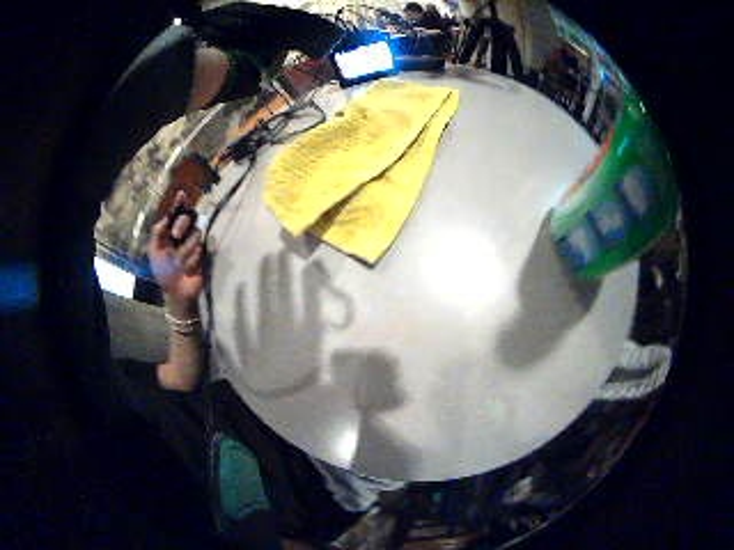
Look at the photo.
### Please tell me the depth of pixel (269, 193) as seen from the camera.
about 12.6cm

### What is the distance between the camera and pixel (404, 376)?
about 10.2cm

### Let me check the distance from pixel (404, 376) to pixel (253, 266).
about 18.2cm

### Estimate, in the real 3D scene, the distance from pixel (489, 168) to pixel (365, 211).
about 12.2cm

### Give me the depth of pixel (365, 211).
about 13.7cm

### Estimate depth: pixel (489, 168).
about 12.5cm

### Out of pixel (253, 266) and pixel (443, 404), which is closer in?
pixel (443, 404)

